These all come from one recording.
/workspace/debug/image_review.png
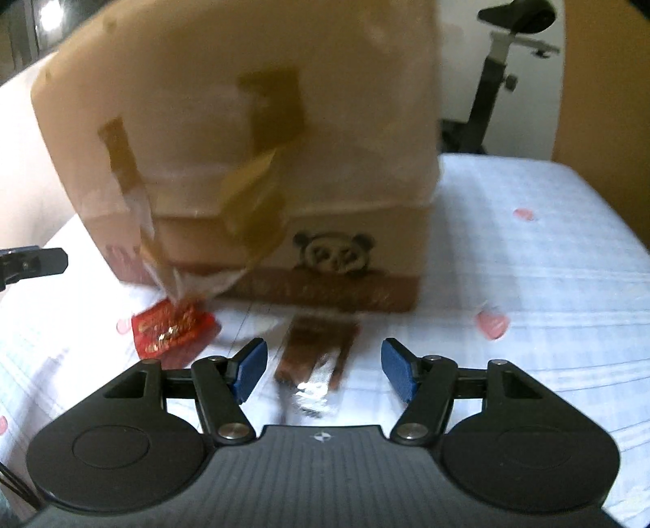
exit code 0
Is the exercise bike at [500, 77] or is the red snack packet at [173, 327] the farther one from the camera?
The exercise bike
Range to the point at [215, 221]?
About 16.9 cm
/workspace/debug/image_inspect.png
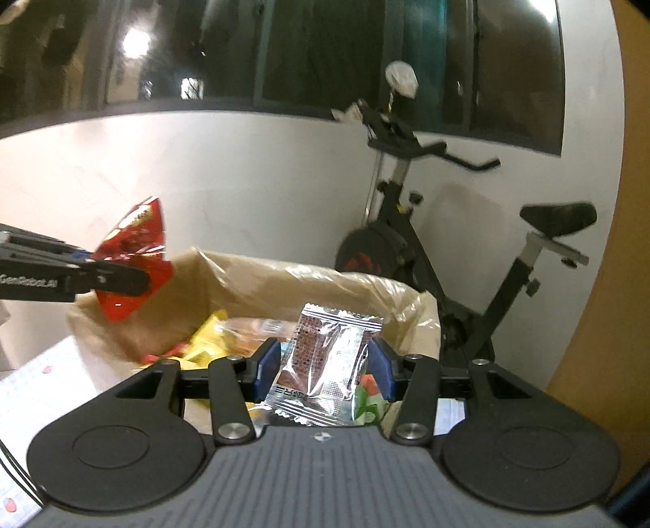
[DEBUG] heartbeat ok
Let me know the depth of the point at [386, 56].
About 134.5 cm
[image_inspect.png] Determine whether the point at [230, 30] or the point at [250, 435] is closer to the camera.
The point at [250, 435]
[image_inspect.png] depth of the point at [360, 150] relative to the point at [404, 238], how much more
About 28.4 cm
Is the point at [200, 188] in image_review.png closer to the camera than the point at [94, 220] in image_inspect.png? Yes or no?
Yes
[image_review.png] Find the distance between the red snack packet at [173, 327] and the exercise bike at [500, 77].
About 97.9 cm
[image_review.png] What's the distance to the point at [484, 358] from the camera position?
About 16.9 cm
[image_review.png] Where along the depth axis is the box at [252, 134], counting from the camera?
About 13.1 cm
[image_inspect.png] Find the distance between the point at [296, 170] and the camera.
About 130.7 cm
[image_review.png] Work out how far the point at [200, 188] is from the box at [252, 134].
About 4.8 cm
